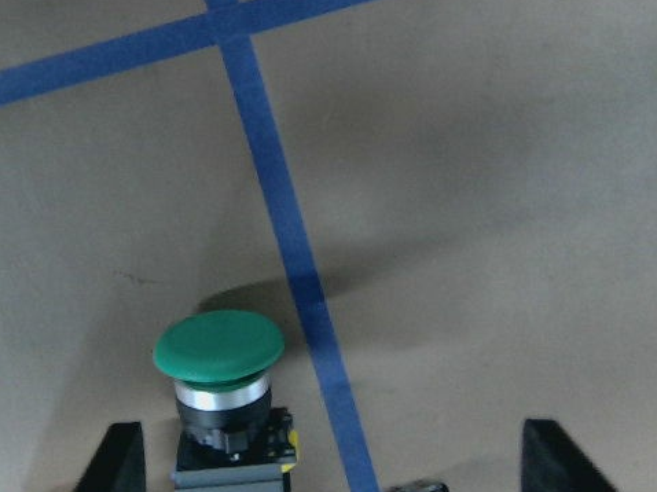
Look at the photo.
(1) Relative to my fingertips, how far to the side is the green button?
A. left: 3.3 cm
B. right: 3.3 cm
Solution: A
